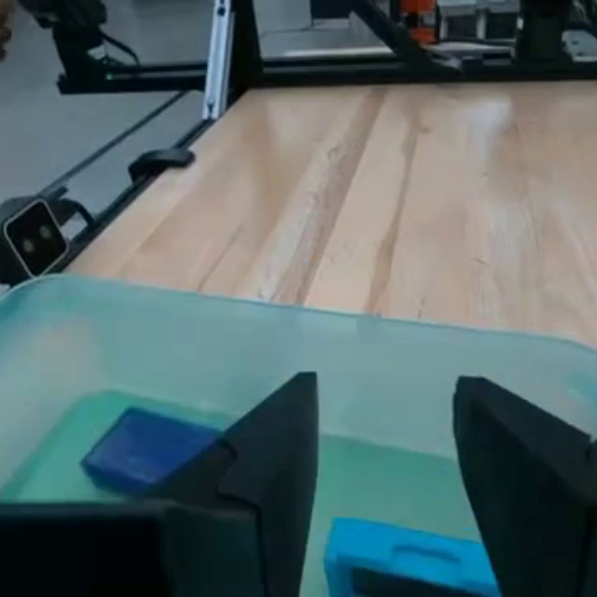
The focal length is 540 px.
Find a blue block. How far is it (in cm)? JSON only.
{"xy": [151, 441], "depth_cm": 24.3}
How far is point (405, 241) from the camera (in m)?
0.37
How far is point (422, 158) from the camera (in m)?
0.47
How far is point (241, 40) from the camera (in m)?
0.65
